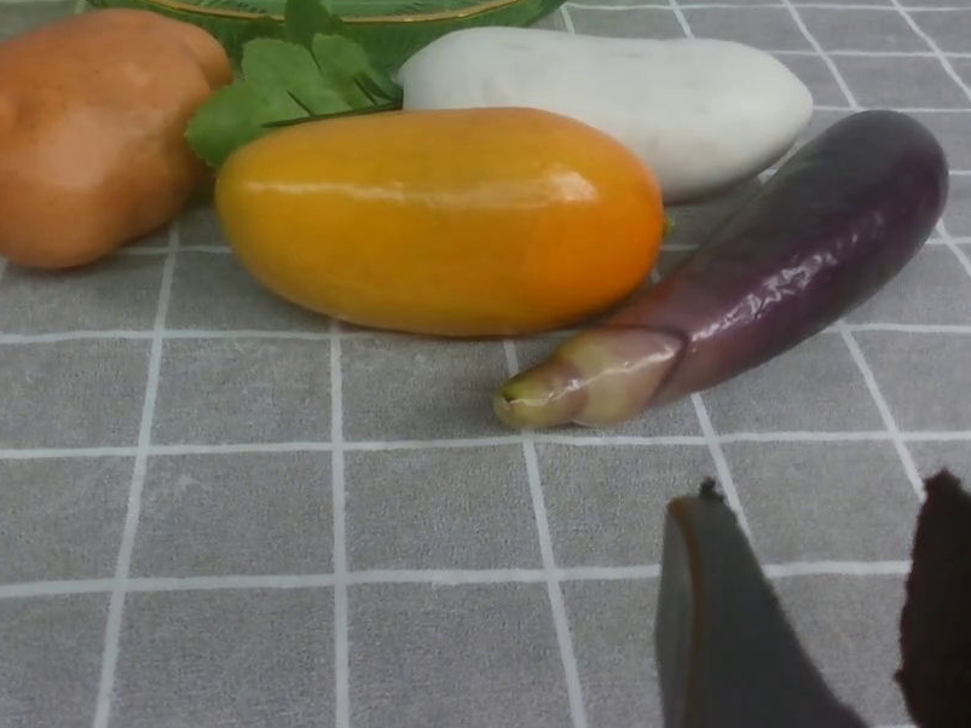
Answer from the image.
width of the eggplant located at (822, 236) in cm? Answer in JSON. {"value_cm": 3.4}
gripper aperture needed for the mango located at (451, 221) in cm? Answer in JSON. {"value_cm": 5.8}
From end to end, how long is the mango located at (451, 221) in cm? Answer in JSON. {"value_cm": 11.3}
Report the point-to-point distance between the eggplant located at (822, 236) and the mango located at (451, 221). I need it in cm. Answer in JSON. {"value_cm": 10.2}
